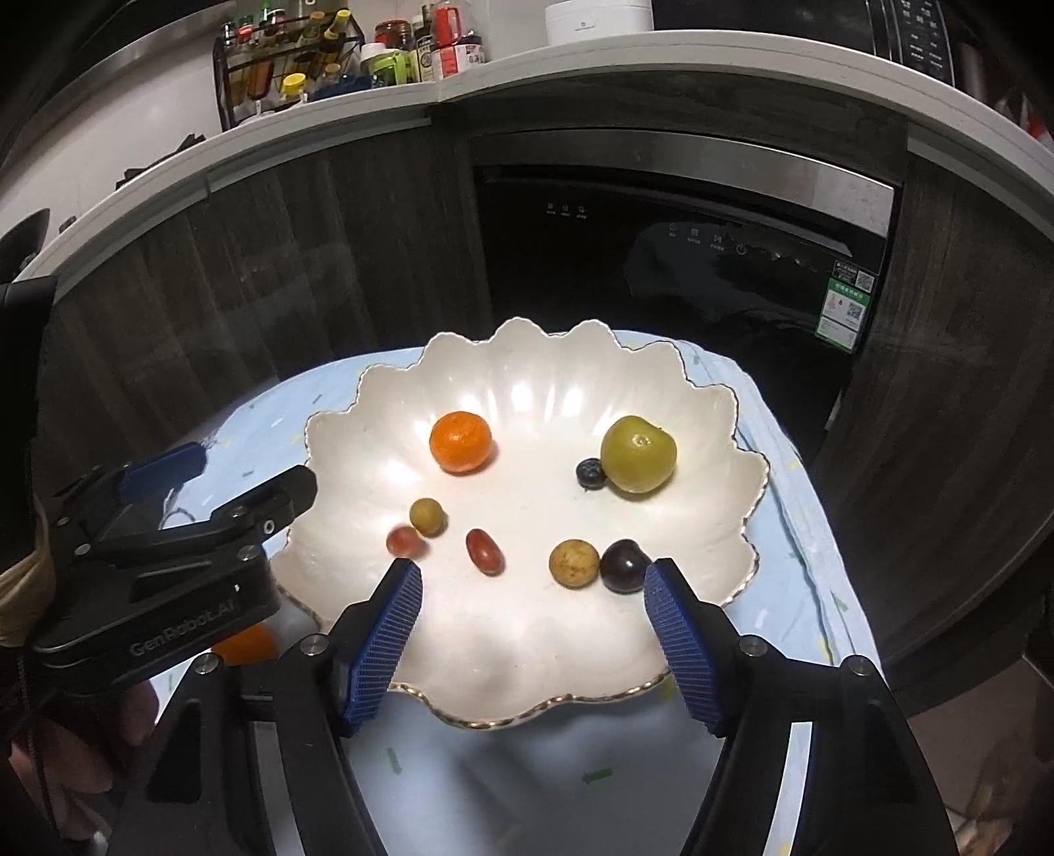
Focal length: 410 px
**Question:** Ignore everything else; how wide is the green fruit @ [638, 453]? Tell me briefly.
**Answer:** It's about 5 centimetres across.

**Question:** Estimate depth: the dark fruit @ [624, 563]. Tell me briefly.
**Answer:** 20 centimetres or so.

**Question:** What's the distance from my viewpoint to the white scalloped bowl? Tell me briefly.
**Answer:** The white scalloped bowl sits about 20 centimetres away.

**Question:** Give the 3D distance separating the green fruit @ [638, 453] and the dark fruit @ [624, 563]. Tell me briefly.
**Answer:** I get 7 centimetres.

